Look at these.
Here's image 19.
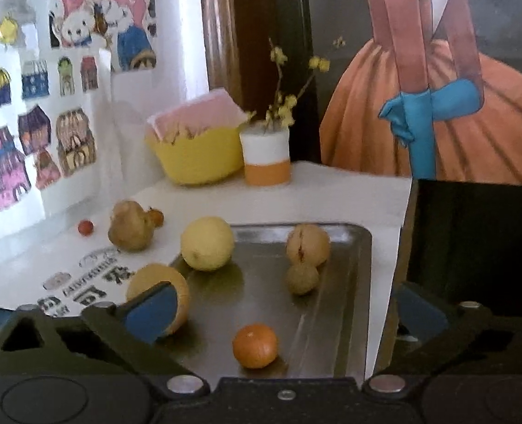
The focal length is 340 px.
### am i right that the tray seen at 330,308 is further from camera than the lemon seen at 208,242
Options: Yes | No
No

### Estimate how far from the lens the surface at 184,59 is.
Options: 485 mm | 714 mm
714 mm

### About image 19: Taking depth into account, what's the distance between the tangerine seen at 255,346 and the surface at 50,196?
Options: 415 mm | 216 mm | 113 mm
415 mm

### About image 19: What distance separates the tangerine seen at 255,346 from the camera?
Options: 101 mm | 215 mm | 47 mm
215 mm

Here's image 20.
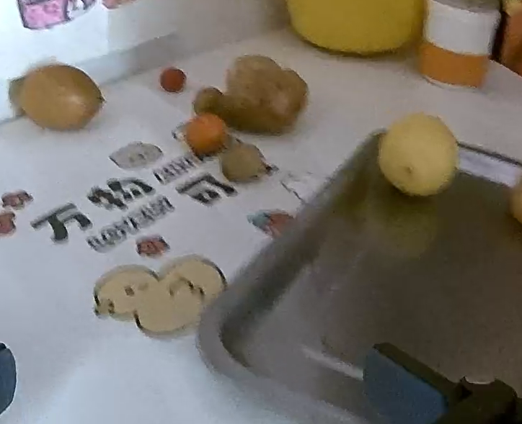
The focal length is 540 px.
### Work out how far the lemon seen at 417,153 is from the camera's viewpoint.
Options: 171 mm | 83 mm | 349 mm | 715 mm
349 mm

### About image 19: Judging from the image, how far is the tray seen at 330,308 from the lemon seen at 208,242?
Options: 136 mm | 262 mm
136 mm

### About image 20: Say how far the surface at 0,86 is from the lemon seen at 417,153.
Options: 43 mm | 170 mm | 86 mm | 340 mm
340 mm

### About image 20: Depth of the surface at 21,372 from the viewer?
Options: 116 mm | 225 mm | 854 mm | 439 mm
225 mm

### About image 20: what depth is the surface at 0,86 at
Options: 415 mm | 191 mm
415 mm

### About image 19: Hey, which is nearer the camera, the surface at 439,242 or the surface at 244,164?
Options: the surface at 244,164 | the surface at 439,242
the surface at 244,164

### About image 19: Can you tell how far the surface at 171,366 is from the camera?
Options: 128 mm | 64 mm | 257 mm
64 mm

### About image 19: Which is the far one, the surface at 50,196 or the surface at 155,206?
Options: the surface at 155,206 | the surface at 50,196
the surface at 155,206

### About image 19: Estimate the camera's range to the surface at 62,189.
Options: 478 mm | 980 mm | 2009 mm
478 mm

